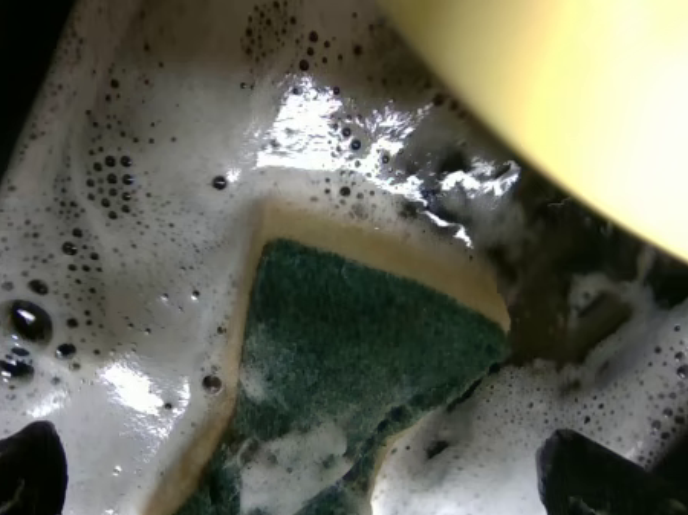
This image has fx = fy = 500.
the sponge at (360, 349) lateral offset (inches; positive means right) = 0.5
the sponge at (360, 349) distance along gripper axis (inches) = 0.4
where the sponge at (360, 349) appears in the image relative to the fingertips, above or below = above
